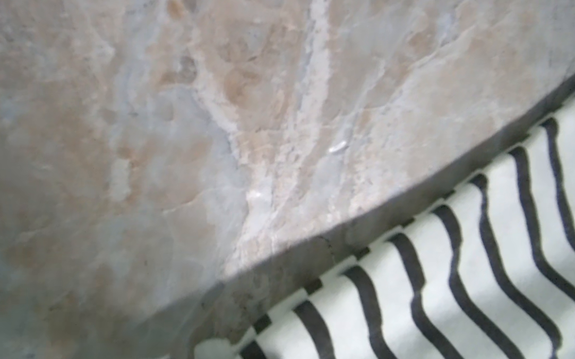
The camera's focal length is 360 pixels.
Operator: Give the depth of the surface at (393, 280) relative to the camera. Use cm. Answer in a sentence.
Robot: Its depth is about 11.9 cm.
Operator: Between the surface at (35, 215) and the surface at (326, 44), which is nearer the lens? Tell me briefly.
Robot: Going with the surface at (35, 215).
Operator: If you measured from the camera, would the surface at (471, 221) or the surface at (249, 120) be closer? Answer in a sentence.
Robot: The surface at (249, 120) is closer to the camera.
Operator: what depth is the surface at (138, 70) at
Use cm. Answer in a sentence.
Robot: It's roughly 8.3 cm from the lens.
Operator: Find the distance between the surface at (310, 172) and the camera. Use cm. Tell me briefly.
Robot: Close to 11.0 cm.
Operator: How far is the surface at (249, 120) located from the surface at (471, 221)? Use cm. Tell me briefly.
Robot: Straight line: 8.7 cm.
